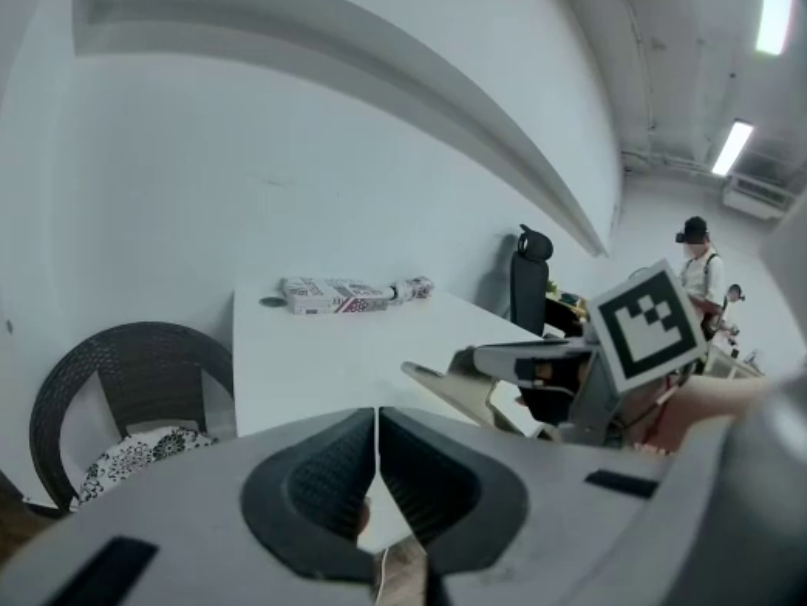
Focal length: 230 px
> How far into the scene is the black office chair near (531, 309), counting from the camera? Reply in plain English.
The distance from the camera to the black office chair near (531, 309) comes out to 1132 millimeters.
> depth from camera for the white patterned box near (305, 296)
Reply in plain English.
The camera sees the white patterned box near (305, 296) at a depth of 532 millimeters.
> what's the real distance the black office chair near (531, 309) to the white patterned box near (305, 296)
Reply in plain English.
Measured point to point, the black office chair near (531, 309) and the white patterned box near (305, 296) are 1195 millimeters apart.
